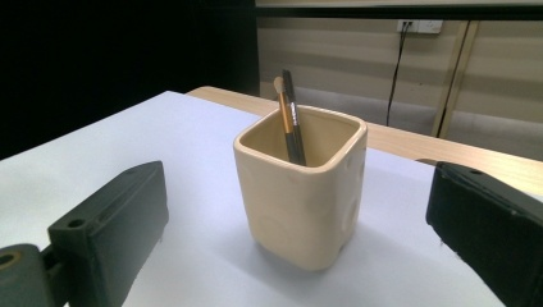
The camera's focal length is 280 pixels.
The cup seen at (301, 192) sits 18 cm from the camera.
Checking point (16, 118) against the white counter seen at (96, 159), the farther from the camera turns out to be point (16, 118).
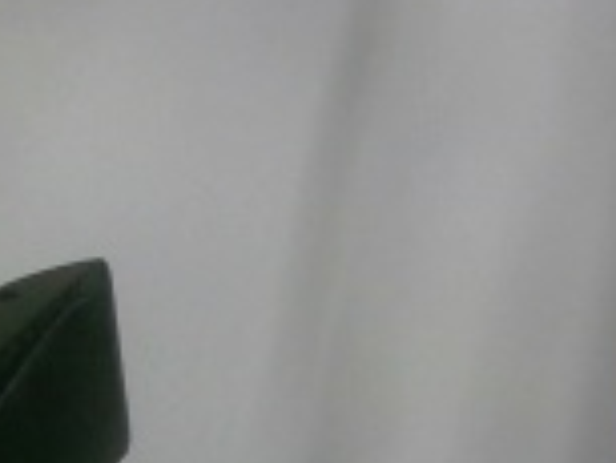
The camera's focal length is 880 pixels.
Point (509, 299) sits 18 cm from the camera.
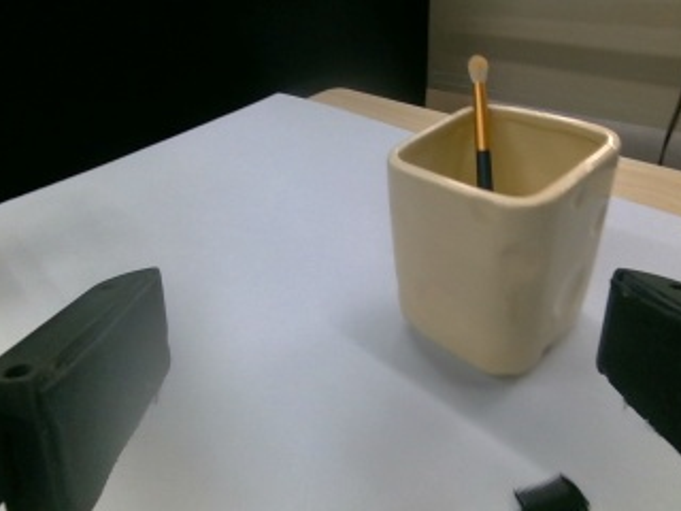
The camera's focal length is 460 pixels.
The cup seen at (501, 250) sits 19 cm from the camera.
